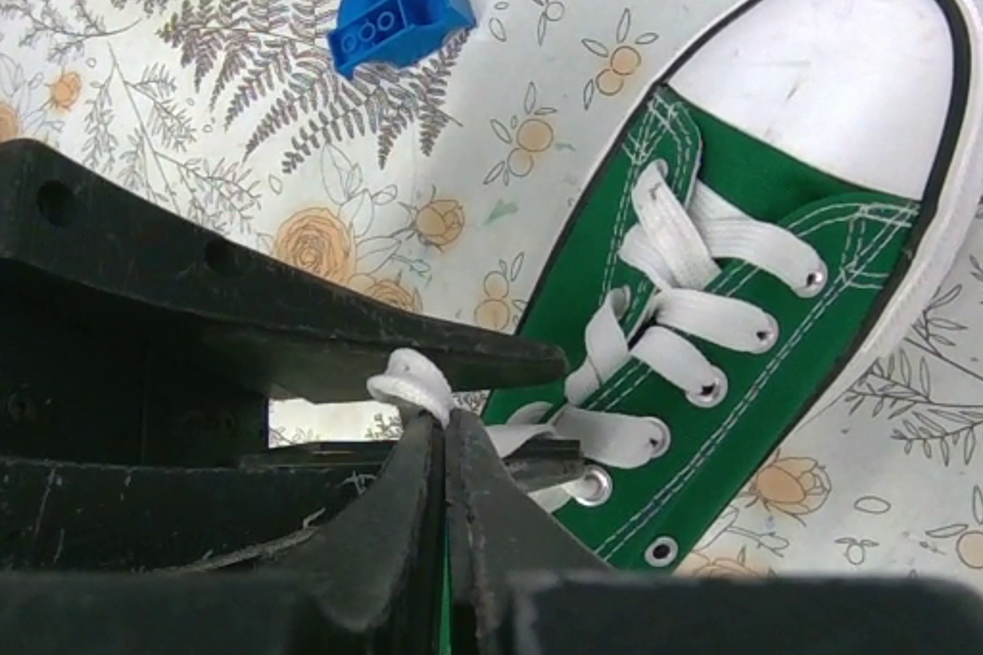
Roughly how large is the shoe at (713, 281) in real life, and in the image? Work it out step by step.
Real size ~ 13.4 cm
Edges: (573, 436), (970, 0)
Apparent size = sqrt((970 - 573)**2 + (436 - 0)**2) = 590 px
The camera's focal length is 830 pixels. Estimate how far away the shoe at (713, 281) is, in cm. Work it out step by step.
Depth = focal length * real size / apparent size = 830 * 13.4 / 590 = 18.9 cm
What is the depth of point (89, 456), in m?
0.149
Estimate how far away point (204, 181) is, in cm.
34.8
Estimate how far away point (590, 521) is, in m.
0.194
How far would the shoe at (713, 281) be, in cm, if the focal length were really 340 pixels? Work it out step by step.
Depth = focal length * real size / apparent size = 340 * 13.4 / 590 = 7.7 cm
